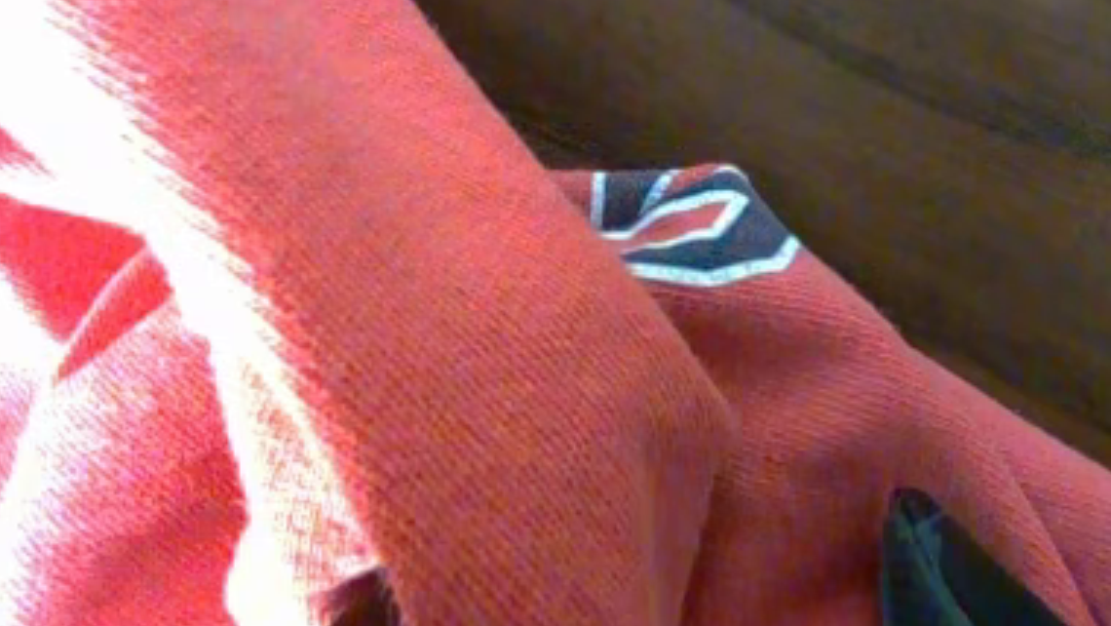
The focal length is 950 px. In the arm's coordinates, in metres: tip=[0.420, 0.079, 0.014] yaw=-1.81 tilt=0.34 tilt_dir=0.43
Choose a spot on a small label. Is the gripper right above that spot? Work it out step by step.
Small label: pixel (691, 223)
Spot straight below the gripper: (684, 572)
Offset right in the picture ≈ -0.003 m
Offset up in the picture ≈ 0.032 m
Picture right, in the arm's axes = (cos(yaw), sin(yaw)) = (cos(-1.81), sin(-1.81)) = (-0.237, -0.972)
Picture up, in the arm's axes = (-sin(yaw), cos(yaw)) = (0.972, -0.237)
Move = offset right × picture right + offset up × picture up = -0.003 × (-0.237, -0.972) + 0.032 × (0.972, -0.237) = (0.032, -0.005) m
Goal = tip + move = (0.420, 0.079) + (0.032, -0.005) = (0.452, 0.074) m
Length of the move = √(0.032² + (-0.005)²) = 0.032 m
Lined up (within 0.02 m)? 0.032 ≥ 0.02, so no
